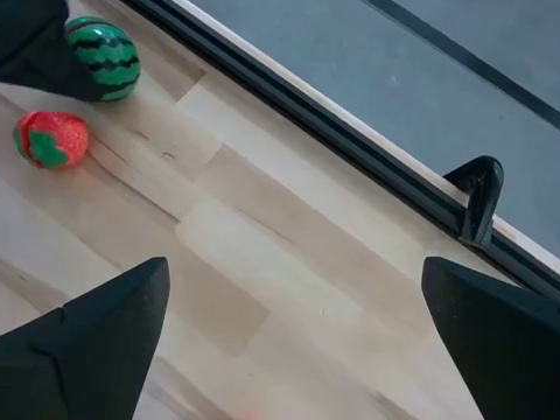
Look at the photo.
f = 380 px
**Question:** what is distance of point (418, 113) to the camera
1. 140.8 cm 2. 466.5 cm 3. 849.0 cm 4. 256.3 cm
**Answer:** 1

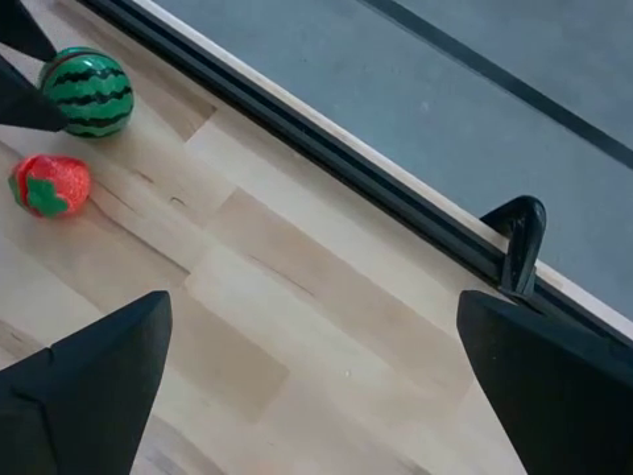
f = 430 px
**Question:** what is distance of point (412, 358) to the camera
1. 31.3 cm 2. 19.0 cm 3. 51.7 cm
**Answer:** 1

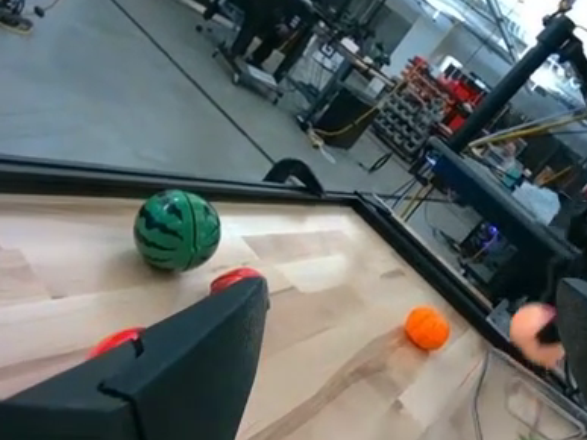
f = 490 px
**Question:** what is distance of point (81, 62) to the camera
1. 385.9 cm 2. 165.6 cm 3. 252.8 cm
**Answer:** 3

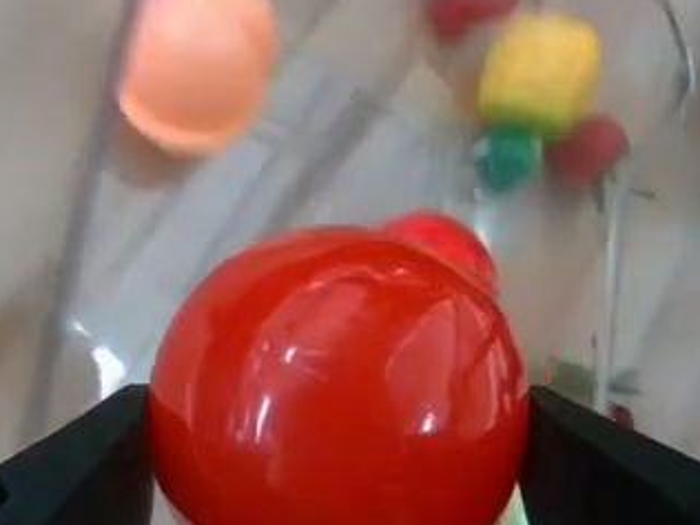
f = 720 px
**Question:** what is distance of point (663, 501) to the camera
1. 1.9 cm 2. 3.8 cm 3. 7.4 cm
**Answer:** 3

